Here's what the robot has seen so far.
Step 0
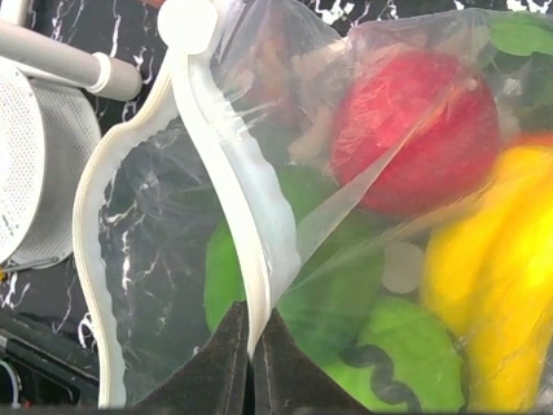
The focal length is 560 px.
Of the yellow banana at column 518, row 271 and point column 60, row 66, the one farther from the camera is point column 60, row 66.
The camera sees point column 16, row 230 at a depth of 48.5 cm.
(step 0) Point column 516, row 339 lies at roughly 25.0 cm from the camera.
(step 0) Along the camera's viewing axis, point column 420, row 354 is 23.7 cm out.
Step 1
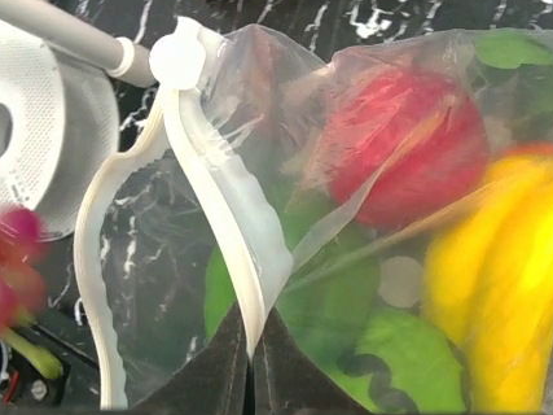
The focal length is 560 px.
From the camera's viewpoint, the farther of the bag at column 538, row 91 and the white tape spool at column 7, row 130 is the white tape spool.
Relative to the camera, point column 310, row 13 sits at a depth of 44.3 cm.
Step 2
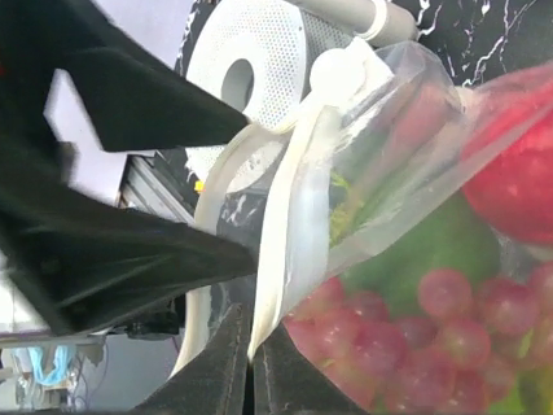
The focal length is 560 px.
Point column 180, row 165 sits 74.7 cm from the camera.
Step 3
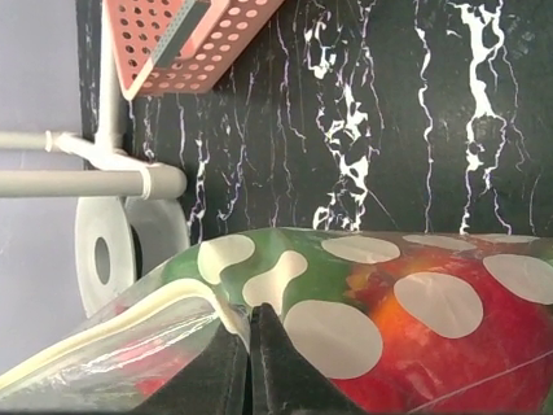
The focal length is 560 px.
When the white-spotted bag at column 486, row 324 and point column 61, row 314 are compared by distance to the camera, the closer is the white-spotted bag at column 486, row 324.
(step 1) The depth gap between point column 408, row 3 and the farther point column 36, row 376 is 14.2 cm.
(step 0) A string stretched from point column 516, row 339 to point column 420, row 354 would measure 4.8 cm.
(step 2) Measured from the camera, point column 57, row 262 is 20.2 cm away.
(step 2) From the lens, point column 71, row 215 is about 17.8 cm away.
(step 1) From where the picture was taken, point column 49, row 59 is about 48.5 cm away.
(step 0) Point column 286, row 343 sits 11.0 cm from the camera.
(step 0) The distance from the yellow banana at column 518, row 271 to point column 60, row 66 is 35.8 cm.
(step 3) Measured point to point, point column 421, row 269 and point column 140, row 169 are 48.1 cm apart.
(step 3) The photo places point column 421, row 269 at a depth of 18.8 cm.
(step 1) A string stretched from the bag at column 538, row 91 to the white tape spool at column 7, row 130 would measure 44.3 cm.
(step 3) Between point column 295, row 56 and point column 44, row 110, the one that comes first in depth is point column 295, row 56.
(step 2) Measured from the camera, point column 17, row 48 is 21.2 cm away.
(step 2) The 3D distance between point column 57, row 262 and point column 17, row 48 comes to 8.3 cm.
